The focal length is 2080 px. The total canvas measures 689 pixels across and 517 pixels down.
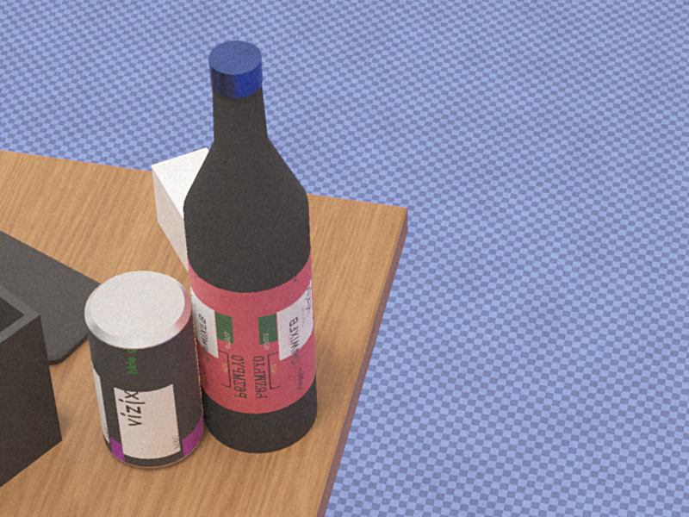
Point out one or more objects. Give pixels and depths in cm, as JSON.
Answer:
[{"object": "bottle", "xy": [250, 270], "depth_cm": 123.6}]

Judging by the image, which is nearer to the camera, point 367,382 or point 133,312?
point 133,312

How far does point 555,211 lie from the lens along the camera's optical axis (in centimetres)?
260.2

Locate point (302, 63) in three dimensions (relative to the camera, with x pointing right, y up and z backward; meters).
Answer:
(-0.057, 0.264, -2.817)

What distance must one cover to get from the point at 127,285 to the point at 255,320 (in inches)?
3.46

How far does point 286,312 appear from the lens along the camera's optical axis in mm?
1271

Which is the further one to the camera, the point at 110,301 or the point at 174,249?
the point at 174,249

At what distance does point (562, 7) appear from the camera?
289.3 cm

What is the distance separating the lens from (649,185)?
2633 mm

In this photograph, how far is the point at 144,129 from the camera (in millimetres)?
2727

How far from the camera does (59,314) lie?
1.436 metres

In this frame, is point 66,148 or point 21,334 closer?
point 21,334

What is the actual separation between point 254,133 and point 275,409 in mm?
215

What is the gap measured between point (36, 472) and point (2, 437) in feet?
0.149

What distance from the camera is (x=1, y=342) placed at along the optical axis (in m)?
1.265

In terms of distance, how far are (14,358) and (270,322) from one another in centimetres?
16.0

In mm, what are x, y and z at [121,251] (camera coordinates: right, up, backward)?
(-159, 5, -1490)

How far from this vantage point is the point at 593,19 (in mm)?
2873
